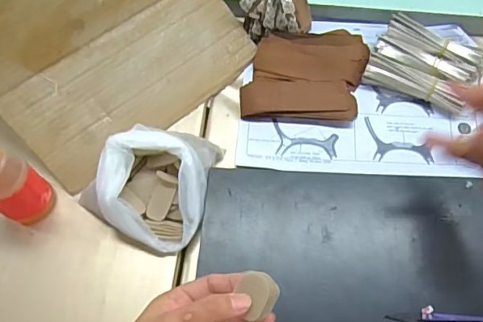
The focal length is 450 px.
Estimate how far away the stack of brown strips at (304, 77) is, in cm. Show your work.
Edge pixels: (241, 87), (357, 87)
Physical span ≈ 14.0 cm
Span in the image = 357 − 241 = 116 px
Distance from the camera = focal length × physical span / span in the image = 450 × 14.0 / 116 = 54.3 cm
